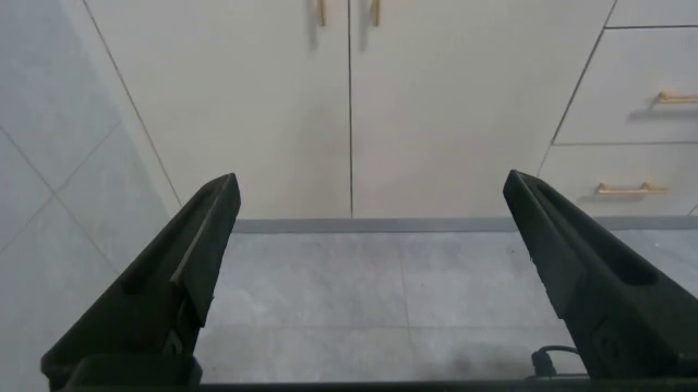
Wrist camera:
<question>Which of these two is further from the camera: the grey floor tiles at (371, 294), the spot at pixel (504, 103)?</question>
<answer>The grey floor tiles at (371, 294).</answer>
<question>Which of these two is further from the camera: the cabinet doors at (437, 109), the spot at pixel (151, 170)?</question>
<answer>The spot at pixel (151, 170).</answer>
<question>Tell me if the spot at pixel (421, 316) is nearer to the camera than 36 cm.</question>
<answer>No.</answer>
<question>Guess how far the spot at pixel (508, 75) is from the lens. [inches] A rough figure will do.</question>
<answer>About 24 in.</answer>
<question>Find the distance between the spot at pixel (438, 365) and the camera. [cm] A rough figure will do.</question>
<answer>About 72 cm.</answer>
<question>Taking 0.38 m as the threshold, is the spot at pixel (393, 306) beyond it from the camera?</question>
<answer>Yes.</answer>
